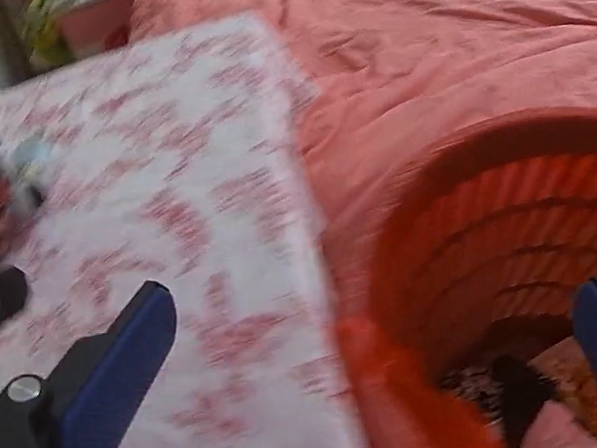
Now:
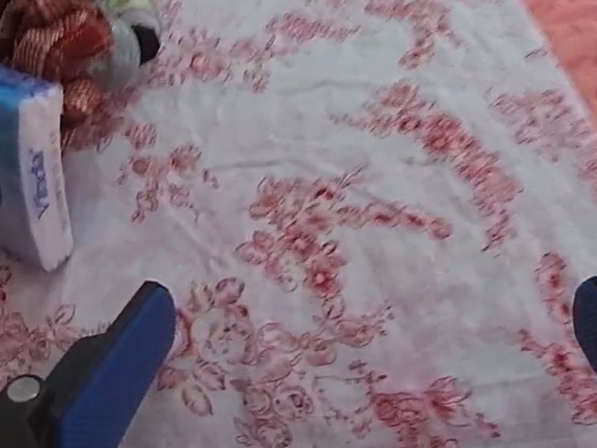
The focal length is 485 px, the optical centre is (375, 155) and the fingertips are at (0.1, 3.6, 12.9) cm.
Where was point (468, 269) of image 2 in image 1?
[168, 288]
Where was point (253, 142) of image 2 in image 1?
[83, 238]
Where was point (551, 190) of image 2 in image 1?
[231, 235]
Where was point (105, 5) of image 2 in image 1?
[14, 177]
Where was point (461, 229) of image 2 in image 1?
[171, 265]
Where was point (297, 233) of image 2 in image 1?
[92, 280]
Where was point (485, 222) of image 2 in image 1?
[184, 260]
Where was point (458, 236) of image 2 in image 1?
[168, 269]
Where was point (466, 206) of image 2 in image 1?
[177, 252]
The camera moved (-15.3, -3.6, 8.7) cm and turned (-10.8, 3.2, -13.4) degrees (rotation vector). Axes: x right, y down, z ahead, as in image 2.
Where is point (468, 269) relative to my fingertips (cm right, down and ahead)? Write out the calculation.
Match in image 1: (168, 288)
Lens distortion: too large to triangulate
Estimated depth ~ 13.7 cm
Right of the camera = (x - centre x) * depth / focal length = (468 - 375) * 13.7 / 485 = 2.6 cm
Down from the camera = (y - centre y) * depth / focal length = (269 - 155) * 13.7 / 485 = 3.2 cm
Offset = (right, down, depth) - fingertips = (2.6, 3.2, 13.7) - (0.1, 3.6, 12.9) = (2.5, -0.4, 0.8) cm
Between the fingers? maybe
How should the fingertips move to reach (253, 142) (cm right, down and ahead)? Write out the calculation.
Match in image 1: (83, 238)
Lens distortion: too large to triangulate
Estimated depth ~ 15.8 cm
Right of the camera = (x - centre x) * depth / focal length = (253 - 375) * 15.8 / 485 = -4.0 cm
Down from the camera = (y - centre y) * depth / focal length = (142 - 155) * 15.8 / 485 = -0.4 cm
Offset = (right, down, depth) - fingertips = (-4.0, -0.4, 15.8) - (0.1, 3.6, 12.9) = (-4.1, -4.0, 2.9) cm
Between the fingers? no
